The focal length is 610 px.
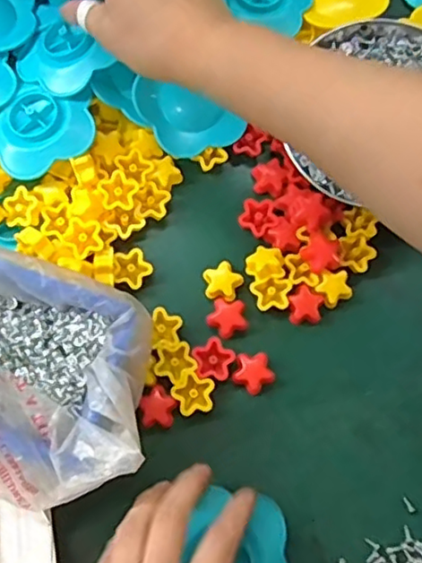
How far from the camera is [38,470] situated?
0.325 metres

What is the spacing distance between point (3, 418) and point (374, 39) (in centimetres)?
33.6

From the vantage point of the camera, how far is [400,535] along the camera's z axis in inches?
15.07

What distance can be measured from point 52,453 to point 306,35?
13.25 inches

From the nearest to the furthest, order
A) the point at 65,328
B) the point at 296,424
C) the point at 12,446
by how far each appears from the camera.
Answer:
the point at 12,446 → the point at 65,328 → the point at 296,424

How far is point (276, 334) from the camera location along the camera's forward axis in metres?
0.407

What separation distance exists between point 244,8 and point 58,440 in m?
0.317

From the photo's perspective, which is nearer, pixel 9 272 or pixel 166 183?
pixel 9 272

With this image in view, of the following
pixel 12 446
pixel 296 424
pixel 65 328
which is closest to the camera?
pixel 12 446

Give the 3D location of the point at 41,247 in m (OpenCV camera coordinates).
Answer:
(-0.109, -0.022, 0.391)

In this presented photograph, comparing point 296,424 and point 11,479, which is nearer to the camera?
point 11,479

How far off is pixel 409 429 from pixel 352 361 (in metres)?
0.055

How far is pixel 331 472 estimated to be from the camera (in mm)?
391

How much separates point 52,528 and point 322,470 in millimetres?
168

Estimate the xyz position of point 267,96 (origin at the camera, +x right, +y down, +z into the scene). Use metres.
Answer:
(0.027, -0.090, 0.292)

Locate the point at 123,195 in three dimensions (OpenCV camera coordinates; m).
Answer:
(-0.058, -0.057, 0.400)

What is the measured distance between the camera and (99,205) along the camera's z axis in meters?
0.394

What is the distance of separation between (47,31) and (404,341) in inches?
12.57

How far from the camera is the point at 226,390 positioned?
39.9 cm

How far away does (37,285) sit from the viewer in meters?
0.344

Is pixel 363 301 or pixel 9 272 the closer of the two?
pixel 9 272

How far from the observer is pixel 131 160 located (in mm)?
412

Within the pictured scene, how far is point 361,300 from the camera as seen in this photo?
41.6cm
